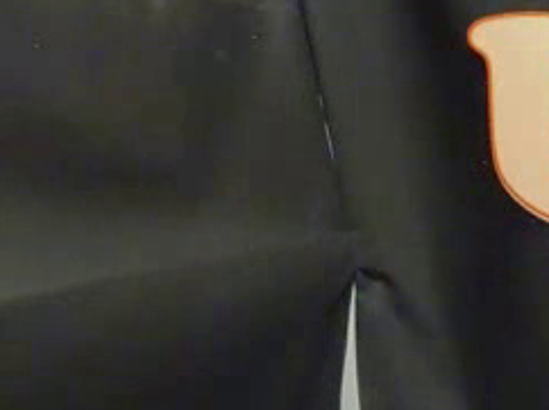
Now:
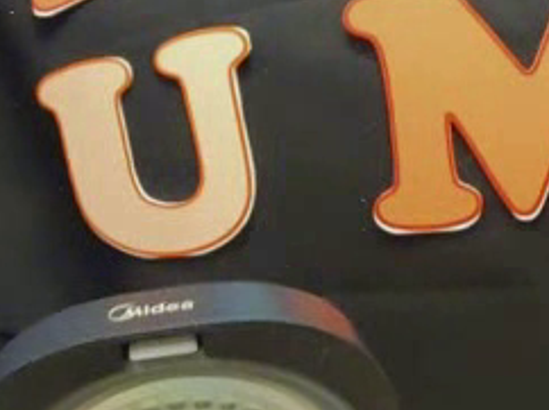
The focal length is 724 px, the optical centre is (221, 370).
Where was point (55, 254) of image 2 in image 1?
[438, 204]
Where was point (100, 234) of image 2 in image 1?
[512, 192]
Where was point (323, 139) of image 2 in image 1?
out of view
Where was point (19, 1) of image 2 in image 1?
out of view
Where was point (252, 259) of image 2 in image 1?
out of view
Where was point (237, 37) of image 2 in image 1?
out of view
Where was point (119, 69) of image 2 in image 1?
out of view
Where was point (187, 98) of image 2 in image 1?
out of view
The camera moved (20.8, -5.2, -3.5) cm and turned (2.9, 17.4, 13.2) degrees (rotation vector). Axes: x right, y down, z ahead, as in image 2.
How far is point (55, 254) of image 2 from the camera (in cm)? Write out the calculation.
In image 1: (438, 204)
Lens distortion: too large to triangulate
Depth by eye ≈ 106.0 cm
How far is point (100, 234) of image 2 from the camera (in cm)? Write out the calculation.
In image 1: (512, 192)
Lens distortion: too large to triangulate
Depth by eye ≈ 98.4 cm
